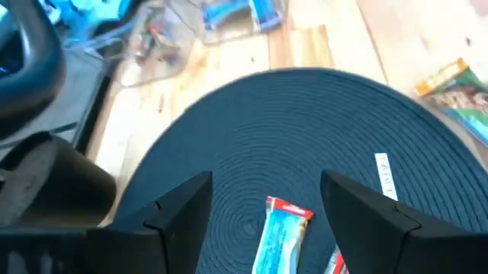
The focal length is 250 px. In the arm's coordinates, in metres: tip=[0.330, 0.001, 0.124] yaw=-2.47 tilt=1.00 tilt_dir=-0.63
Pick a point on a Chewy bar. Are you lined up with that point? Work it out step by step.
Chewy bar: at (287, 217)
Spot straight below the gripper: (316, 241)
Gap right in the image ~ -0.020 m
Gap up in the image ~ 0.018 m
Image right, in the arm's axes = (cos(yaw), sin(yaw)) = (cos(-2.47), sin(-2.47)) = (-0.783, -0.622)
Image up, in the arm's axes = (-sin(yaw), cos(yaw)) = (0.622, -0.783)
Move = gap right * image right + gap up * image up = -0.020 * (-0.783, -0.622) + 0.018 * (0.622, -0.783) = (0.027, -0.002) m
Target = tip + move = (0.330, 0.001) + (0.027, -0.002) = (0.357, -0.001) m
Distance to move = sqrt(0.027**2 + (-0.002)**2) = 0.027 m
Lined up (within 0.02 m)? 0.027 >= 0.02, so no
